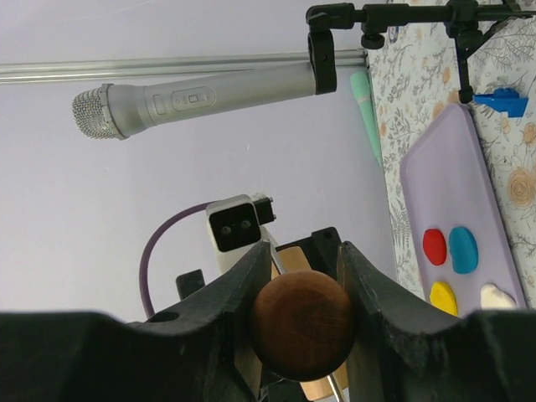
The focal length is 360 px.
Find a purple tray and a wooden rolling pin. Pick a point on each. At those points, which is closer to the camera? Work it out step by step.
Purple tray: pixel (450, 198), depth ≈ 49.6 cm
Wooden rolling pin: pixel (301, 311), depth ≈ 8.9 cm
Depths: 8.9 < 49.6
Answer: wooden rolling pin
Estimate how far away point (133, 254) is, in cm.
76.2
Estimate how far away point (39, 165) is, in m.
0.758
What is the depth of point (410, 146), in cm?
61.4
